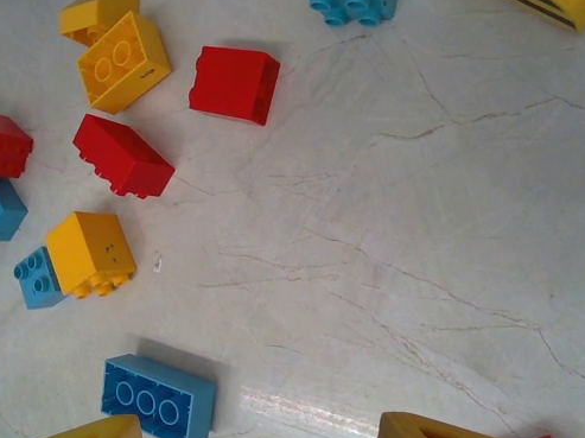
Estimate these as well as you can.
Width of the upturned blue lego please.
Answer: Measured across, the upturned blue lego comes to 1.4 inches.
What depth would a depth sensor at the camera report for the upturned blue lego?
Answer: The camera sees the upturned blue lego at a depth of 9.8 inches.
